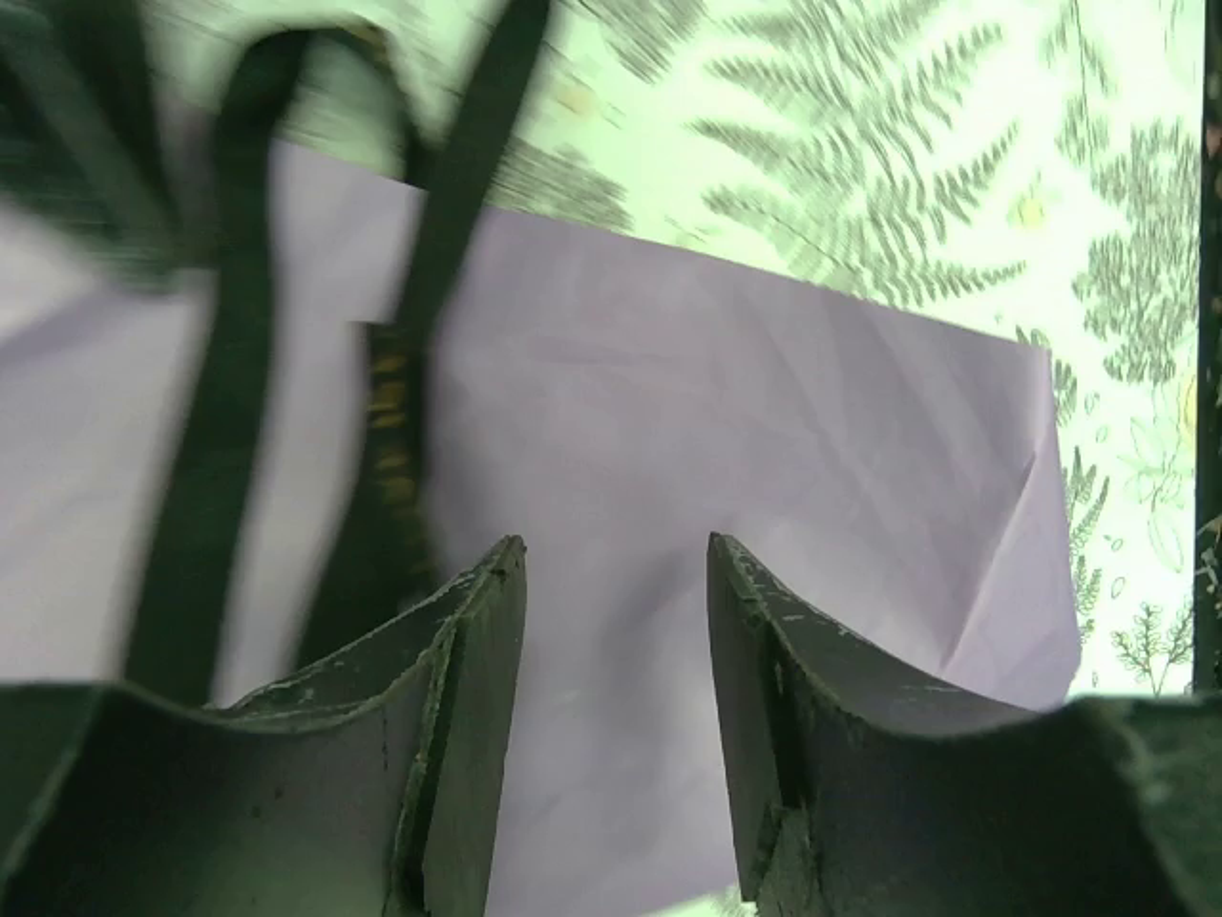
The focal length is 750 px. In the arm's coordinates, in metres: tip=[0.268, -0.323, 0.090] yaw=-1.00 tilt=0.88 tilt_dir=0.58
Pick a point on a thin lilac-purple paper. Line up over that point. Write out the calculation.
Thin lilac-purple paper: pixel (642, 396)
Where the gripper would land: (614, 546)
Offset right in the picture: about 0.006 m
Offset up in the picture: about 0.035 m
Picture right, in the arm's axes = (cos(yaw), sin(yaw)) = (cos(-1.00), sin(-1.00)) = (0.540, -0.841)
Picture up, in the arm's axes = (-sin(yaw), cos(yaw)) = (0.841, 0.540)
Move = offset right * picture right + offset up * picture up = 0.006 * (0.540, -0.841) + 0.035 * (0.841, 0.540) = (0.033, 0.014) m
Target = tip + move = (0.268, -0.323) + (0.033, 0.014) = (0.301, -0.309) m
Distance to move = sqrt(0.033^2 + 0.014^2) = 0.036 m
Lined up already (within 0.02 m)? 0.036 >= 0.02, so no
